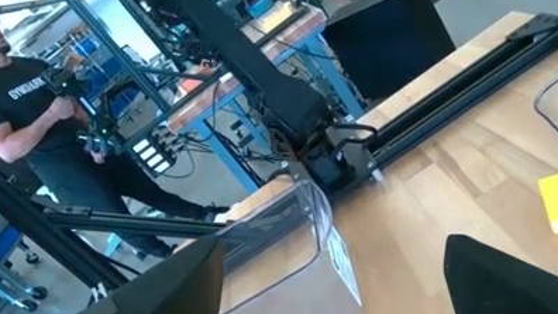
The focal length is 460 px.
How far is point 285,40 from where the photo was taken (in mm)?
1924

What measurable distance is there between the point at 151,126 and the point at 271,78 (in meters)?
1.472

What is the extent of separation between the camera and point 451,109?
627 millimetres

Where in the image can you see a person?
(19,109)

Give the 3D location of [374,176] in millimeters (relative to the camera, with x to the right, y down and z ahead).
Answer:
(133, 28, 630)

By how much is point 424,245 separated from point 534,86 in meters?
0.271

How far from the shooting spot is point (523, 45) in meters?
0.635

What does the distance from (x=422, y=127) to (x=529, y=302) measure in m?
0.587

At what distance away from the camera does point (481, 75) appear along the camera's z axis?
2.137 ft

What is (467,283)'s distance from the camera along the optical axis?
0.307 ft

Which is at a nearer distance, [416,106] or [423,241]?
[423,241]

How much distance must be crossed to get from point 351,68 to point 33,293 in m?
2.963

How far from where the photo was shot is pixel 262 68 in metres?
0.606

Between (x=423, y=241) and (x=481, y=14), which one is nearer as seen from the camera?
(x=423, y=241)

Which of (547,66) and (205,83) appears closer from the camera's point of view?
(547,66)

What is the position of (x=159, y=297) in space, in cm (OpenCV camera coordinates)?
(-1.8, 2.2, 7.1)

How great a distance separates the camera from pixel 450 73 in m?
0.714

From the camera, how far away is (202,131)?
75.91 inches
